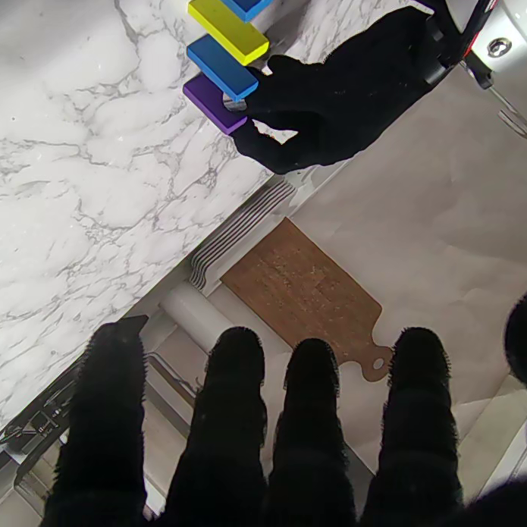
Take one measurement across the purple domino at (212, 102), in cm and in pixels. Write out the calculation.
True size ~ 4.4 cm
Opposite edges: (190, 80), (238, 128)
Apparent size = sqrt((238 - 190)**2 + (128 - 80)**2) = 68 px
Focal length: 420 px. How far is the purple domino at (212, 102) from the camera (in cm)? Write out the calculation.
Distance = focal length * true size / apparent size = 420 * 4.4 / 68 = 27.2 cm
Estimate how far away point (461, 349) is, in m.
0.729
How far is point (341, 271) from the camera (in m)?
0.751
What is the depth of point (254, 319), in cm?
71.0
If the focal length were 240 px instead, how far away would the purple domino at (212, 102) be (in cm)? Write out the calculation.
Distance = focal length * true size / apparent size = 240 * 4.4 / 68 = 15.5 cm
